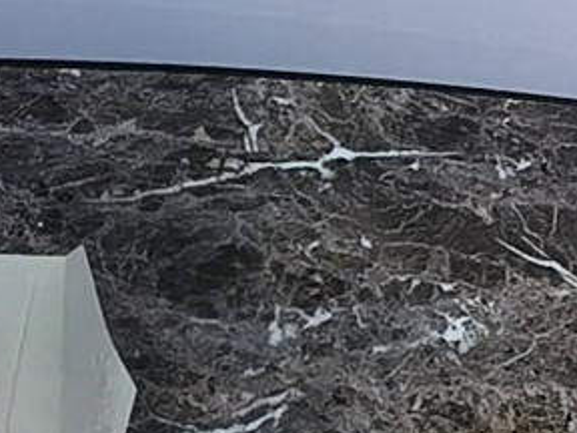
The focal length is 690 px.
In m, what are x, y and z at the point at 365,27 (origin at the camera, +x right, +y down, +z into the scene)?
(0.066, -0.159, 0.563)

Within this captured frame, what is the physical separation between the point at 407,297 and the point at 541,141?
0.239 meters

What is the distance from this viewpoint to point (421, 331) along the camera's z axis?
417 mm

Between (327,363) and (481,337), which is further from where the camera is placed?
(481,337)

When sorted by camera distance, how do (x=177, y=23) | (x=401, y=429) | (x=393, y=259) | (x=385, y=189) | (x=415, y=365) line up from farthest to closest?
(x=177, y=23) → (x=385, y=189) → (x=393, y=259) → (x=415, y=365) → (x=401, y=429)

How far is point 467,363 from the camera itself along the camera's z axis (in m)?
0.408

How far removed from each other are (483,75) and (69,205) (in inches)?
15.84

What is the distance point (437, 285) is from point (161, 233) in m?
0.182

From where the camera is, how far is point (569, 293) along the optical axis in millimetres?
466

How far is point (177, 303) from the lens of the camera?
394 mm

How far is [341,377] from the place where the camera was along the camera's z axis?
0.384 metres

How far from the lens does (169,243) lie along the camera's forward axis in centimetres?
42.0

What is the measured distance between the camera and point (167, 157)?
469 millimetres

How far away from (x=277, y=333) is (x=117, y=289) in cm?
9.6

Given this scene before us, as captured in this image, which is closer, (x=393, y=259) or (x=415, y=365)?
(x=415, y=365)

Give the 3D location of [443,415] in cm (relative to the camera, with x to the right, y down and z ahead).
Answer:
(9.0, 11.5, 38.1)

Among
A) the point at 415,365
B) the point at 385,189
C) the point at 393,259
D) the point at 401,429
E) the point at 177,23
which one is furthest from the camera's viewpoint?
the point at 177,23

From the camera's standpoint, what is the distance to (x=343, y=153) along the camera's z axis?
0.510 meters

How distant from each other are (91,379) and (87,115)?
0.748ft

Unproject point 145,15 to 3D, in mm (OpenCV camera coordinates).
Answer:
(-113, -159, 520)

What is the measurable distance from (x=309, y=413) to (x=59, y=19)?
1.167 ft

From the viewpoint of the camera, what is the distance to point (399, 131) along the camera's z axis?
543 millimetres

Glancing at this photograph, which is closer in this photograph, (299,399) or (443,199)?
(299,399)
